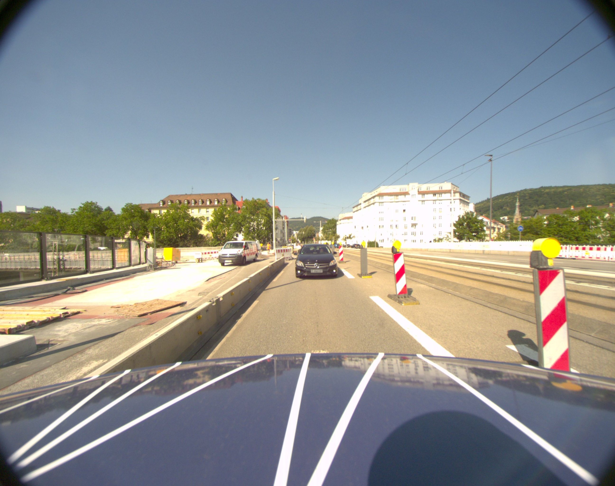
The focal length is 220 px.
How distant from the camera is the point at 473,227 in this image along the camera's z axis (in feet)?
190

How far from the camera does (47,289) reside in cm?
753

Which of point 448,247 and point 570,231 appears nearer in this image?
point 448,247

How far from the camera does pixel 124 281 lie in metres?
10.3

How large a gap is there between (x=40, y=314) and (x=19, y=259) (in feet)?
162

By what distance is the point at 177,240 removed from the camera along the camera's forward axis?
223 feet

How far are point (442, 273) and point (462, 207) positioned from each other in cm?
8821

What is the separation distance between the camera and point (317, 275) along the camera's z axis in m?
8.41

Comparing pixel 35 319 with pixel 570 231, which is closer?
pixel 35 319

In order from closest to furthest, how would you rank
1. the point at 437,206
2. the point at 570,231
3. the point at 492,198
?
the point at 492,198, the point at 570,231, the point at 437,206

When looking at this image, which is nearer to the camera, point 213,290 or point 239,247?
point 213,290

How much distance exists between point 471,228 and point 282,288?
231 feet

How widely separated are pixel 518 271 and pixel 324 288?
898 centimetres

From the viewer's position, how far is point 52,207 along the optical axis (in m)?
75.8

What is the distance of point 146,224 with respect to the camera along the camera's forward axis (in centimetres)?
7054

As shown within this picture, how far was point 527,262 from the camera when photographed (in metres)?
15.2

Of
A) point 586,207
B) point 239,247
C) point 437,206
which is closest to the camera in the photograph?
point 239,247

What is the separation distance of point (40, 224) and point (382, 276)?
117m

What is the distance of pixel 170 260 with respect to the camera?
1683cm

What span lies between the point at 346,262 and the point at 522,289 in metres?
10.6

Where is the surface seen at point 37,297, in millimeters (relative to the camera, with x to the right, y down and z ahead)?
(-9036, 1723, 7184)

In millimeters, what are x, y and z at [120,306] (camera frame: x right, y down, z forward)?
(-5537, 1788, 6353)

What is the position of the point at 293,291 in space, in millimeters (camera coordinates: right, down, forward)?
(-508, 1554, 7305)
